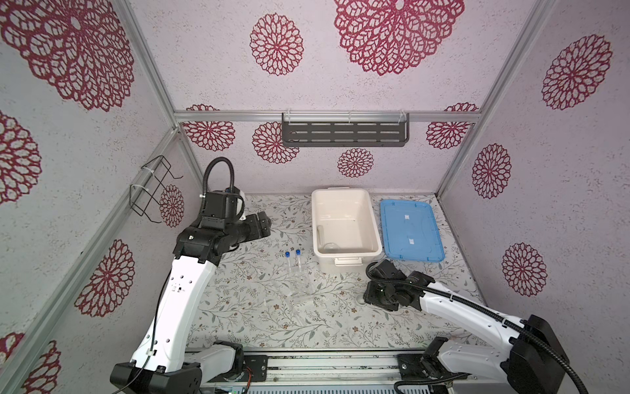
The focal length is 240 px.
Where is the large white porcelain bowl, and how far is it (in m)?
(331, 247), 1.019 m
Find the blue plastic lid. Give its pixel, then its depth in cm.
(411, 231), 109.9 cm
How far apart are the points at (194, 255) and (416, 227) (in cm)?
95.4
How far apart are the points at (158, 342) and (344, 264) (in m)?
0.566
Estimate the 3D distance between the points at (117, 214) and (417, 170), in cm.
118.2
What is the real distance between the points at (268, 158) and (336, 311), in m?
0.713
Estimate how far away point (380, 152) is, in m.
1.103
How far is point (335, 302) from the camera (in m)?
0.892
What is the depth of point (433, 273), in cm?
96.5
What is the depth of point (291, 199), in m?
1.232
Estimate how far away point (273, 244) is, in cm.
105.3
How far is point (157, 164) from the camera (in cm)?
82.8
